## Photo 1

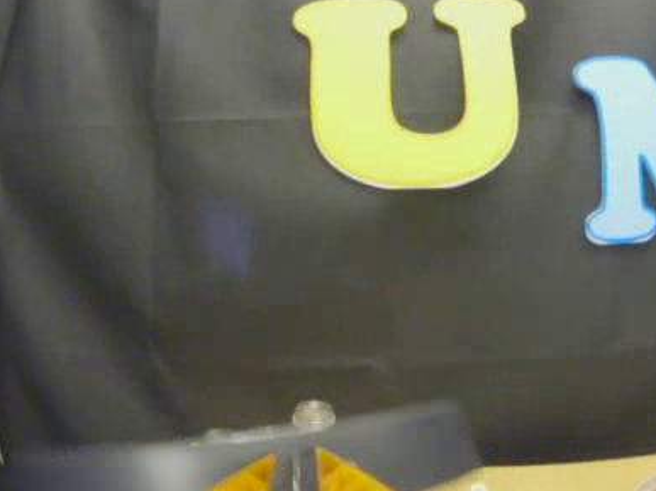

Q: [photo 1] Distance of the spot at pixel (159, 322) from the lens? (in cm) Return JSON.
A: {"answer_cm": 80.1}
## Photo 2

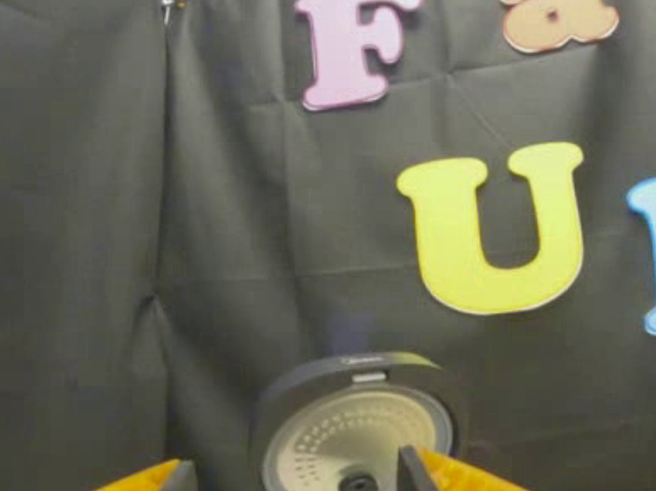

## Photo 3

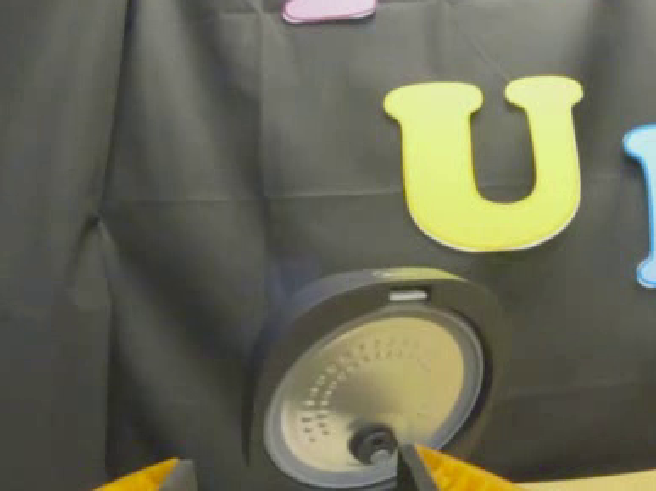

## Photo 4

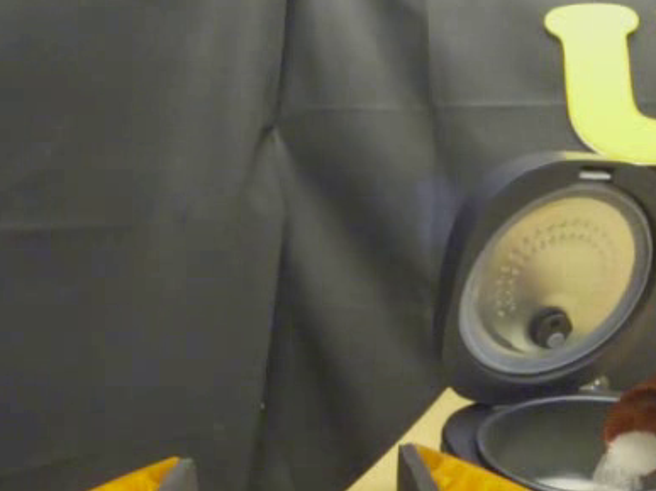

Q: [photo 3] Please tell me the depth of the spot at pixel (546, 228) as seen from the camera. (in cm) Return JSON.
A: {"answer_cm": 86.9}
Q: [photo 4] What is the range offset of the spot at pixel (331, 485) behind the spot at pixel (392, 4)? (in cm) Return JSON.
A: {"answer_cm": 15.4}
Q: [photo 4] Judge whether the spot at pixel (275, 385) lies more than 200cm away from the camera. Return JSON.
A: {"answer": false}
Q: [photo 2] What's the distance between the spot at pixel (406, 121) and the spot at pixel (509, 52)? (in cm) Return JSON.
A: {"answer_cm": 28.8}
